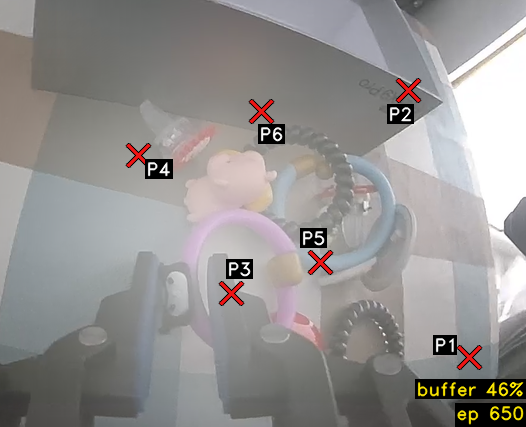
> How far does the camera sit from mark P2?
0.149 m
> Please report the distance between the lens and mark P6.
0.155 m
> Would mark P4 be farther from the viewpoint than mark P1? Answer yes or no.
no
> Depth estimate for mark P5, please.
0.154 m
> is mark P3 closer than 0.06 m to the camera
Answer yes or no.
no
